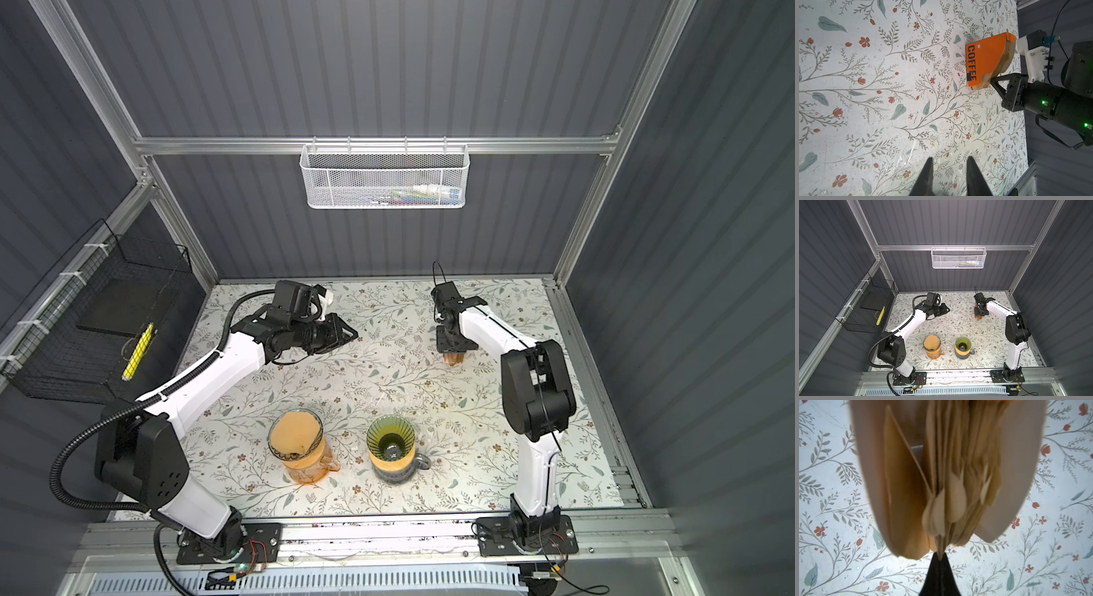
The side of the gripper that the orange COFFEE box at (984, 59) is on is the right.
Looking down the gripper's axis, the fingertips are behind the orange COFFEE box at (984, 59) by 26.8 centimeters.
